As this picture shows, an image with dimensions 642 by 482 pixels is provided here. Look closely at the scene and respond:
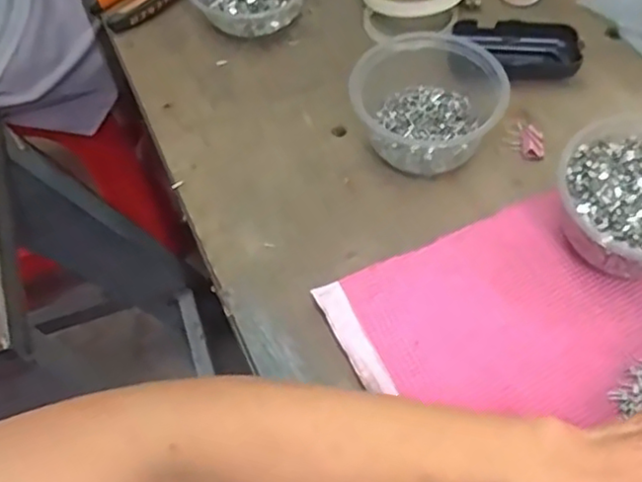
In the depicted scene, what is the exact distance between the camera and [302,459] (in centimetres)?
31.9

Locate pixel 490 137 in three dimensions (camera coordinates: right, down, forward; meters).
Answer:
(0.138, -0.084, 0.531)

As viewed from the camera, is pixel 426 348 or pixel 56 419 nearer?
pixel 56 419

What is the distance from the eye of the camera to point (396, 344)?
0.434 m

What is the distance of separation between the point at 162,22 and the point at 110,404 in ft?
1.360

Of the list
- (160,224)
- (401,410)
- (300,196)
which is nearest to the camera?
(401,410)

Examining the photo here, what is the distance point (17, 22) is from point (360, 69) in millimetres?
564

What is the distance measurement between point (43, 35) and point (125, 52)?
33.0 cm

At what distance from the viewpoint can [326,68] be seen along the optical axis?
22.80 inches

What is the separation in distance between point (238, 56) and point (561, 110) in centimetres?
28.6

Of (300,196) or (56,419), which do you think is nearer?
(56,419)

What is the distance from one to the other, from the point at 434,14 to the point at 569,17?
12.8 centimetres

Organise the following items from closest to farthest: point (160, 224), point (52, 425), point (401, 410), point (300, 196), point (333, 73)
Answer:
point (52, 425) < point (401, 410) < point (300, 196) < point (333, 73) < point (160, 224)

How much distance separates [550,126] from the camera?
1.774 feet

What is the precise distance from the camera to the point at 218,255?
1.610 ft

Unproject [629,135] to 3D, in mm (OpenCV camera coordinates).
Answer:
(213, -73, 445)

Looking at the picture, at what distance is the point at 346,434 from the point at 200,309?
0.788 m

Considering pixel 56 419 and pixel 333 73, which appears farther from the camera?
pixel 333 73

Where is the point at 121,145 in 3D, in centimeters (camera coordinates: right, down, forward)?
(-35.1, -16.8, 119.6)

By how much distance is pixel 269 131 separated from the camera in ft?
1.828

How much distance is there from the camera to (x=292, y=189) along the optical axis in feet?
1.697

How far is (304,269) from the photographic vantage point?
0.478m

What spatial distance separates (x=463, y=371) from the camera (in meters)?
0.429
